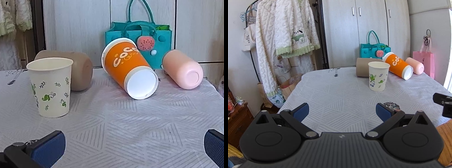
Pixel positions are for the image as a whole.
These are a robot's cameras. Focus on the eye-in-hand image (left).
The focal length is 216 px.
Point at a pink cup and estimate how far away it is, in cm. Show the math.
Position in the image: (182, 72)
Edge pixels: (172, 79), (192, 59)
Size in pixels = sqrt((192 - 172)^2 + (79 - 59)^2) = 28 px
Physical size: about 5.6 cm
Distance = focal length * physical size / size in pixels = 216 * 5.6 / 28 = 43.2 cm
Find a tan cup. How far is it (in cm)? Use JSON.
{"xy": [78, 69], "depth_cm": 37.6}
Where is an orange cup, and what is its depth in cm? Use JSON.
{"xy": [130, 68], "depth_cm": 36.9}
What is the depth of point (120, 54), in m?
0.411
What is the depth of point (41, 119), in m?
0.303
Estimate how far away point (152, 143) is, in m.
0.261
